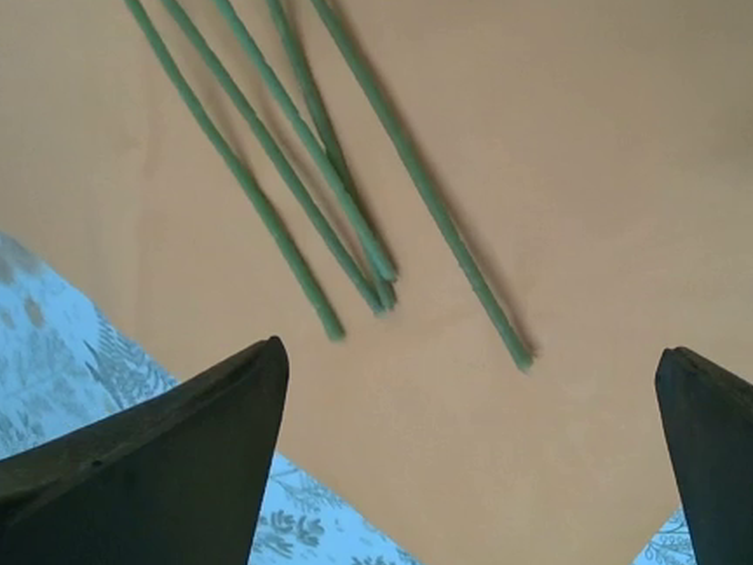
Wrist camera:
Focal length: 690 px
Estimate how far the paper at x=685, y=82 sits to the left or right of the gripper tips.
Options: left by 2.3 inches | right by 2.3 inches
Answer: right by 2.3 inches
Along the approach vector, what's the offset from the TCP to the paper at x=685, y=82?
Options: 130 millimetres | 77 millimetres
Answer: 77 millimetres
